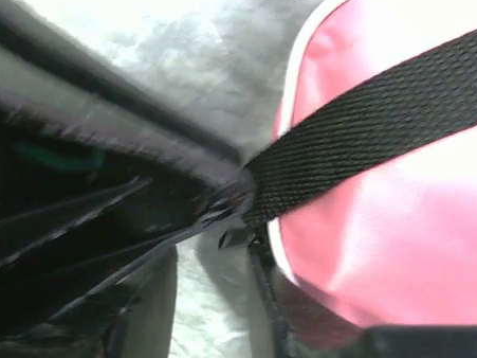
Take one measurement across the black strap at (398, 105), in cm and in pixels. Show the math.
True size: about 1.8 cm
Opposite edges: (384, 72), (417, 147)
Apparent size = sqrt((417 - 384)^2 + (147 - 72)^2) = 82 px
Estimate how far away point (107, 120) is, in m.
0.077
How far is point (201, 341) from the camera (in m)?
0.168
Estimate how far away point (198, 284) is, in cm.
16.4
